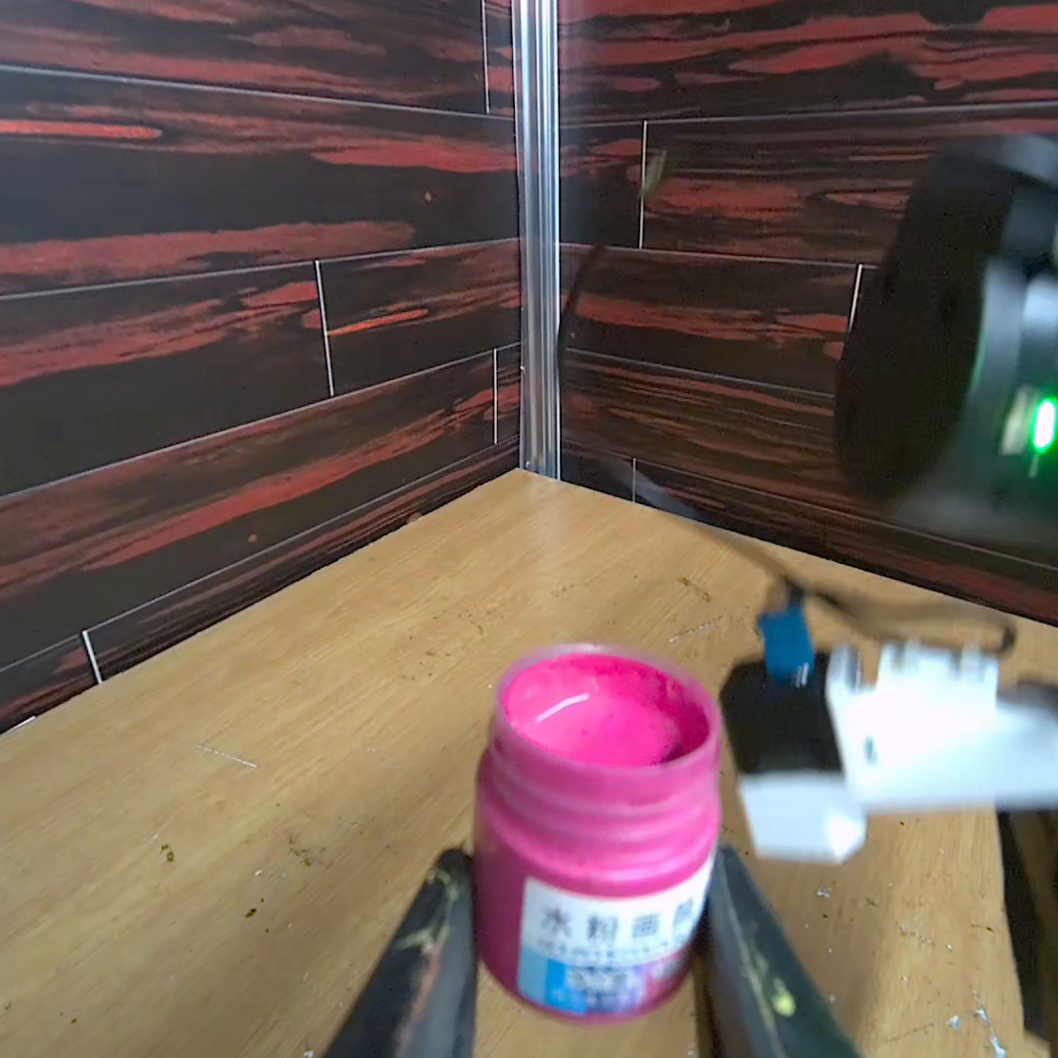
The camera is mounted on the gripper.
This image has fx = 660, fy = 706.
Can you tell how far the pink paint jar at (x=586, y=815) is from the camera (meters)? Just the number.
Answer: 0.071
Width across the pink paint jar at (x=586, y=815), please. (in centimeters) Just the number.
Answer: 2.8
